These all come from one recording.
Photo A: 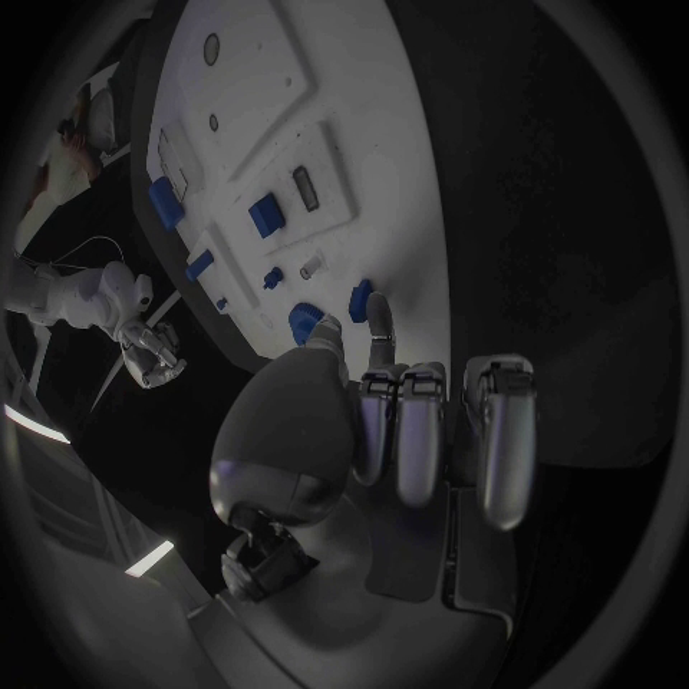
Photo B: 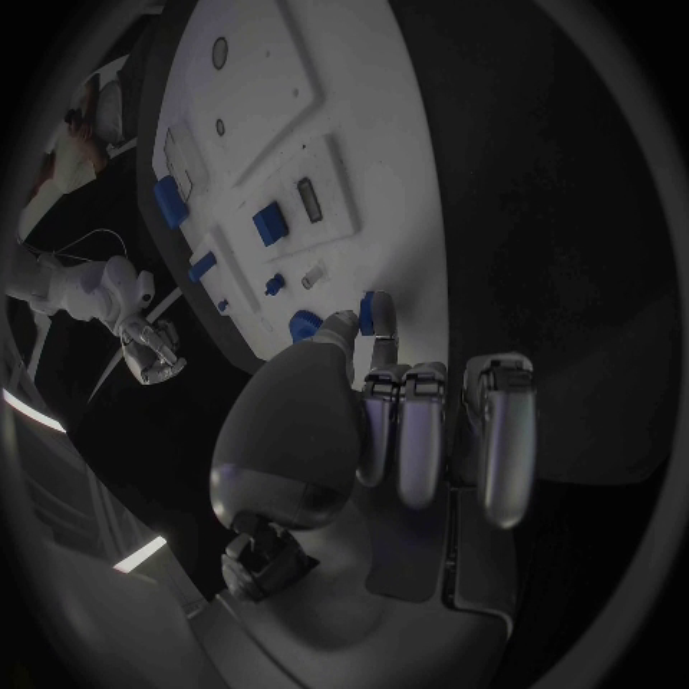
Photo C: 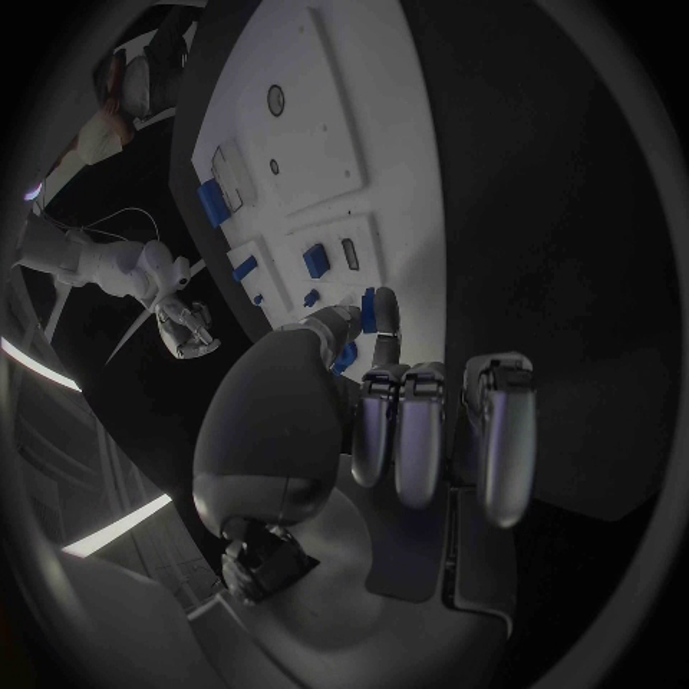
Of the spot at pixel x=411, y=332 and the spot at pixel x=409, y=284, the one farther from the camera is the spot at pixel x=411, y=332.
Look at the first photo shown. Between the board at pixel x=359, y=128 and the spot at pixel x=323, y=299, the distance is 5.0 inches.
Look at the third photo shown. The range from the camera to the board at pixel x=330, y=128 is 3.9 inches.
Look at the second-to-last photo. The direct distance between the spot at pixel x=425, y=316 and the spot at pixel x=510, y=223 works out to 3.0 inches.
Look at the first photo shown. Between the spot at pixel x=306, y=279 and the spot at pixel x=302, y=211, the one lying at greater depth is the spot at pixel x=306, y=279.
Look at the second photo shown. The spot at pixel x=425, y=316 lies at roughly 5.3 inches from the camera.
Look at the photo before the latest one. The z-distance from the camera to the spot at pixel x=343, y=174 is 3.9 inches.
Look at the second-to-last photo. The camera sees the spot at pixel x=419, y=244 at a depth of 4.2 inches.
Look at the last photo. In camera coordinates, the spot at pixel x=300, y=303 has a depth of 11.7 inches.
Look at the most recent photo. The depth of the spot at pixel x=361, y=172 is 4.4 inches.
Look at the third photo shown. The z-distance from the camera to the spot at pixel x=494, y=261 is 4.1 inches.
